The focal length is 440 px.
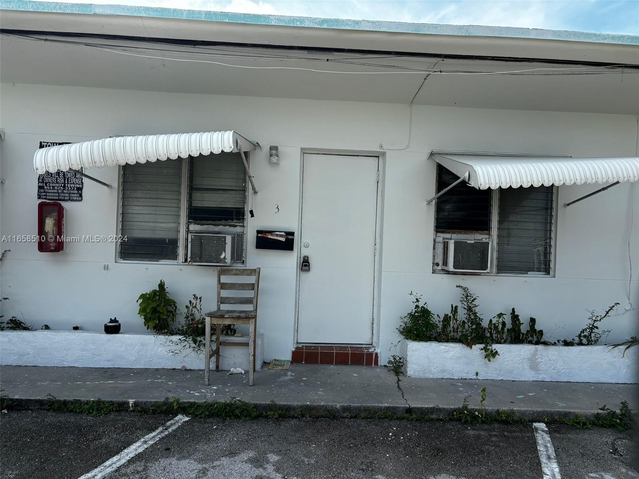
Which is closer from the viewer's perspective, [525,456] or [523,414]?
[525,456]

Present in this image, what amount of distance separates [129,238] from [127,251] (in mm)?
163

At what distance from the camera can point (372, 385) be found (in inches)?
184

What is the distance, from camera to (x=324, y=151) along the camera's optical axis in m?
5.43

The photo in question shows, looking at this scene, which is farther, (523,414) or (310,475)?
(523,414)

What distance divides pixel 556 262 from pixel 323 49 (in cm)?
380

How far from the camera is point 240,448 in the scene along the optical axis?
11.4 ft

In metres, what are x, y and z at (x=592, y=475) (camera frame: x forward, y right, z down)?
(3.23, 2.01, 1.74)

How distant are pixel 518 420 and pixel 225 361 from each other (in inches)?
121

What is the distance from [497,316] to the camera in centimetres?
518

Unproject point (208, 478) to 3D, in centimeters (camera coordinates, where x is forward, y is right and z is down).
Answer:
(304, -77, 166)

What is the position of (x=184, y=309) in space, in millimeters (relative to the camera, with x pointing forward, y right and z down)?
(5336, -1640, 848)

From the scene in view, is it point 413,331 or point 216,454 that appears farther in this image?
point 413,331

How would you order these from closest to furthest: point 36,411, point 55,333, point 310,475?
point 310,475 < point 36,411 < point 55,333

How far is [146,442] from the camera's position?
3521 mm

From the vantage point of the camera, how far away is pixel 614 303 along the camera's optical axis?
5.46 metres

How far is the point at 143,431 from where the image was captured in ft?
12.1

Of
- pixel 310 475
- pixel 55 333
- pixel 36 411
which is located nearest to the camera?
pixel 310 475

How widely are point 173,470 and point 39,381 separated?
2.32 metres

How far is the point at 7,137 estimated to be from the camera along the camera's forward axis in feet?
17.4

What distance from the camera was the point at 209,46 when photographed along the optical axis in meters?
4.40

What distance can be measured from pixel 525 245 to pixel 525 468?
9.74 ft

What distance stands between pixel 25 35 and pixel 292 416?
445cm
